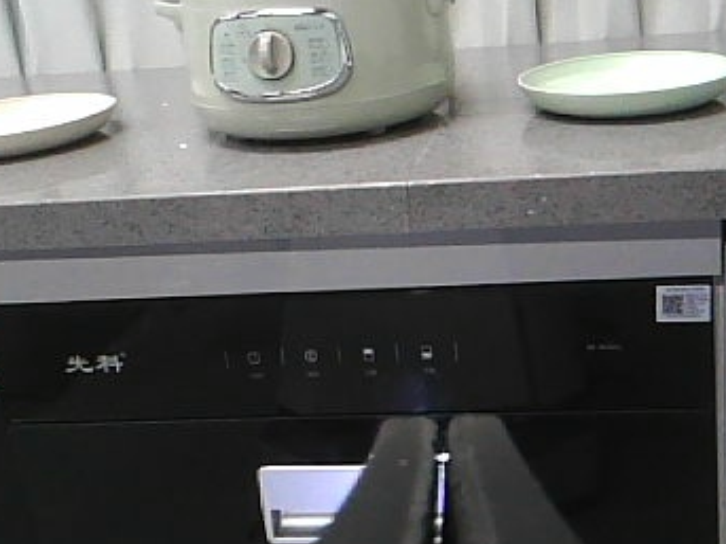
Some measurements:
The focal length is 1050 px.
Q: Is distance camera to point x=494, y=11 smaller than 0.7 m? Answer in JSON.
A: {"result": false}
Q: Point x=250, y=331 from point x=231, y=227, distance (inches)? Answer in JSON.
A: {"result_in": 3.7}
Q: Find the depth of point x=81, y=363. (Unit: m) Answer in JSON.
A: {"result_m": 0.894}
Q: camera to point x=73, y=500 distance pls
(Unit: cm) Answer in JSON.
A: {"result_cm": 94.6}
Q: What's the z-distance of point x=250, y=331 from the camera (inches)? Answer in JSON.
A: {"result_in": 33.5}
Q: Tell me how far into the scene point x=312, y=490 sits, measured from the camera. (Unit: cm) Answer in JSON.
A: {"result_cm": 89.8}
